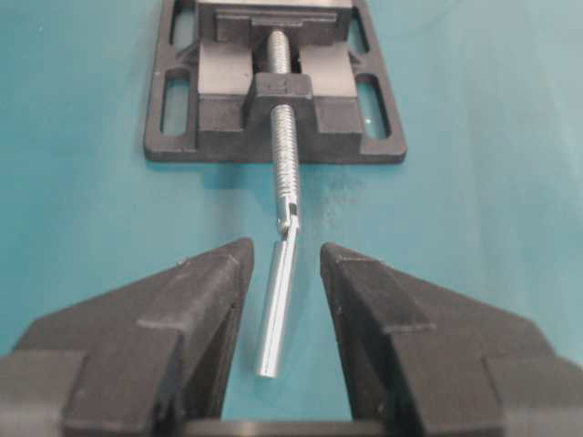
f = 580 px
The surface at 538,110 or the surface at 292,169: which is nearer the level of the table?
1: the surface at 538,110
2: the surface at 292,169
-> 1
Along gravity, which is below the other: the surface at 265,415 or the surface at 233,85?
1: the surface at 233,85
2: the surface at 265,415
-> 2
